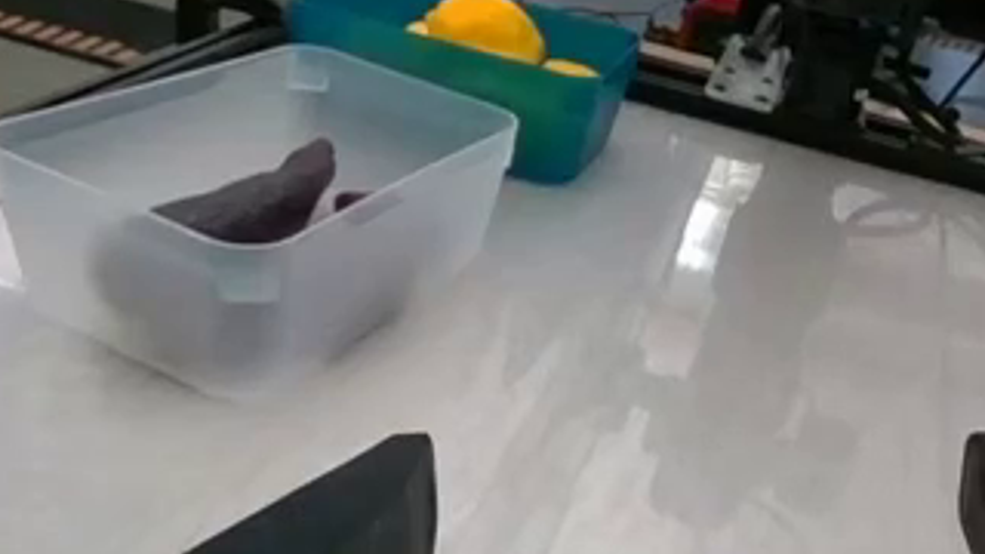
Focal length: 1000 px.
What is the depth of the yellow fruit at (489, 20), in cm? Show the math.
Actual span ≈ 5.8 cm
Edge pixels: (438, 6), (539, 35)
Span in the image = √((539 - 438)² + (35 - 6)²) = 105 px
Distance = focal length × actual span / span in the image = 1000 × 5.8 / 105 = 55.2 cm
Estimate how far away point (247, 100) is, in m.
0.466
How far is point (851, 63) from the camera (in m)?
0.691
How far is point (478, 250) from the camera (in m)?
0.469
